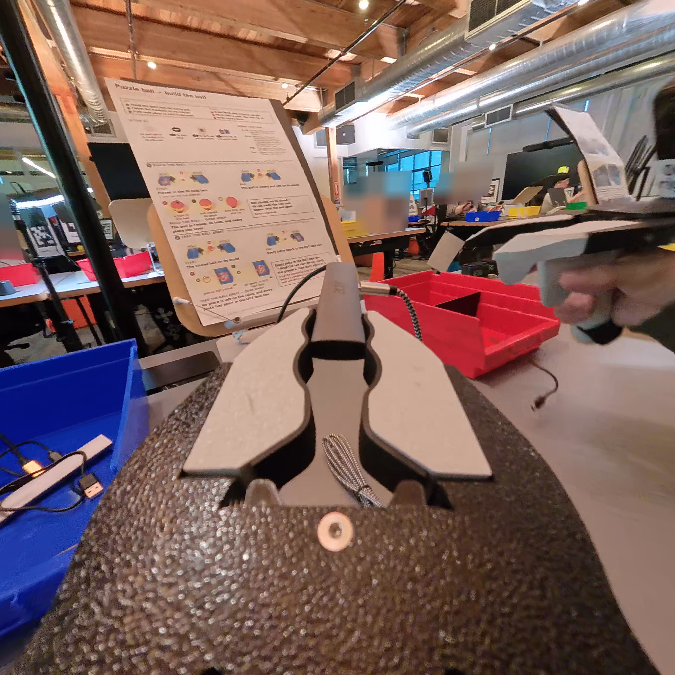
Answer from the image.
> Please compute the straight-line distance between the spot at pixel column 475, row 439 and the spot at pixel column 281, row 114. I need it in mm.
Roughly 738 millimeters in a straight line.
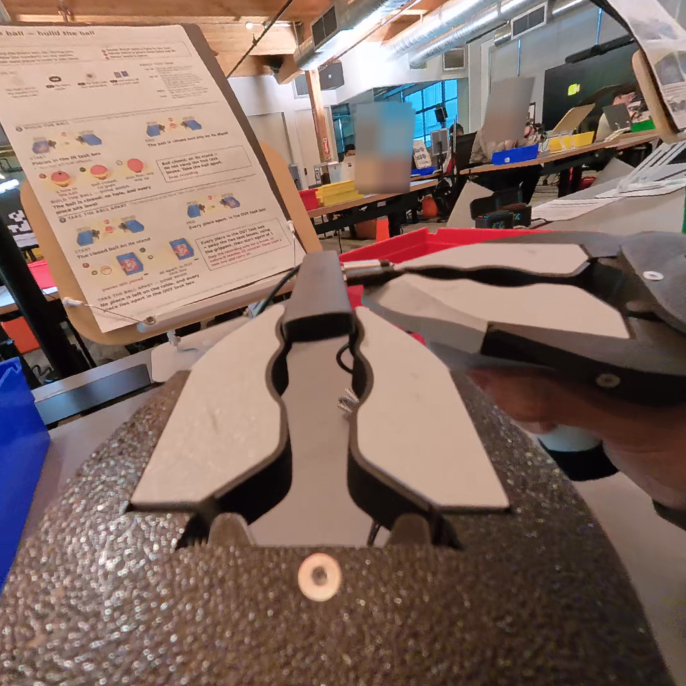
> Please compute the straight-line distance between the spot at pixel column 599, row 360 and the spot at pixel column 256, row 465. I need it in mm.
Roughly 104 millimeters in a straight line.
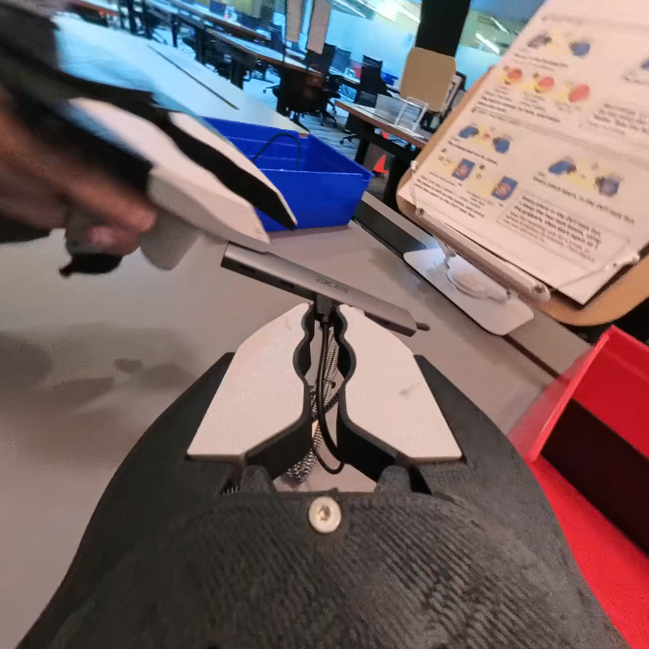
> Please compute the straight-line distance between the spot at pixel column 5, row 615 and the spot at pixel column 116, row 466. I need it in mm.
Roughly 71 millimeters in a straight line.
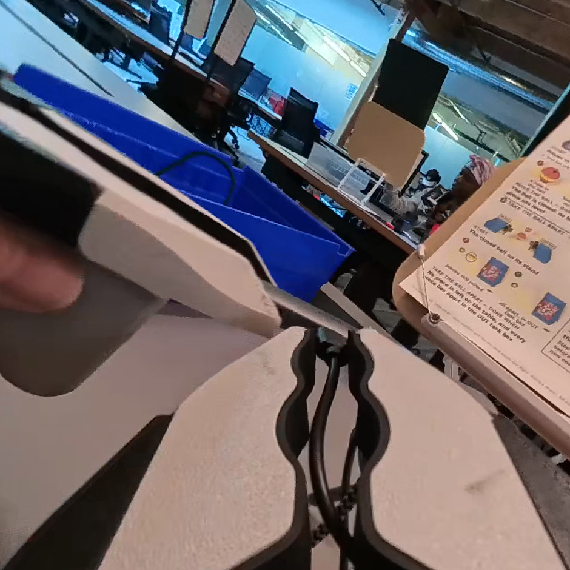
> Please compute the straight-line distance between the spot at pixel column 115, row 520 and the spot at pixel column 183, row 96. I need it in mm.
Roughly 3853 millimeters in a straight line.
